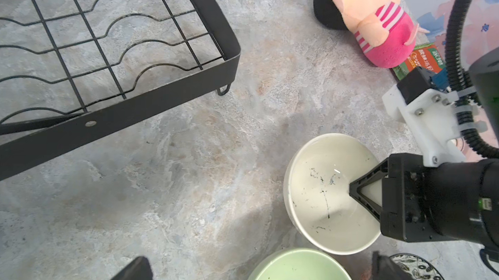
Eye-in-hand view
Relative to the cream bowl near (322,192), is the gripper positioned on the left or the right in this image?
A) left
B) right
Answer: A) left
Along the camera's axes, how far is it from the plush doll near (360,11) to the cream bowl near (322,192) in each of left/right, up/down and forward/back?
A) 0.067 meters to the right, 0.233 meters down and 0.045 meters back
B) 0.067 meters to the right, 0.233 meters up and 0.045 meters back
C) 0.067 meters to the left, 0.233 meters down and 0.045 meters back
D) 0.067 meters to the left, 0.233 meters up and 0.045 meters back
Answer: C) 0.067 meters to the left, 0.233 meters down and 0.045 meters back
